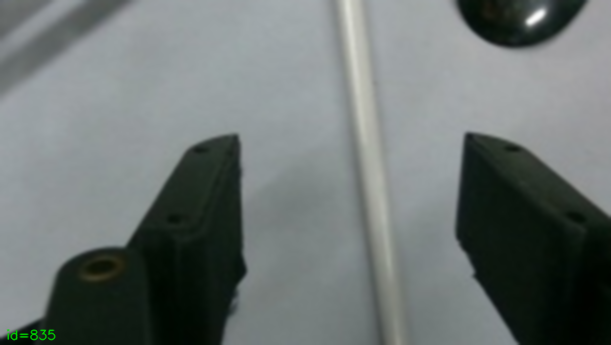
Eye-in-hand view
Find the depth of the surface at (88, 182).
142 millimeters
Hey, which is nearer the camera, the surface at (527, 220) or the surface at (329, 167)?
the surface at (527, 220)
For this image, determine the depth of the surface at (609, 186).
147 millimeters
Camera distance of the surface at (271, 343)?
144 millimeters
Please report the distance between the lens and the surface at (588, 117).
146 millimeters
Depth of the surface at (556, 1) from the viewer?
143 millimeters
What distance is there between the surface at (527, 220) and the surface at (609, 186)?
87 millimeters
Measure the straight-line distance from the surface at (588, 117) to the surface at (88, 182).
140 millimeters
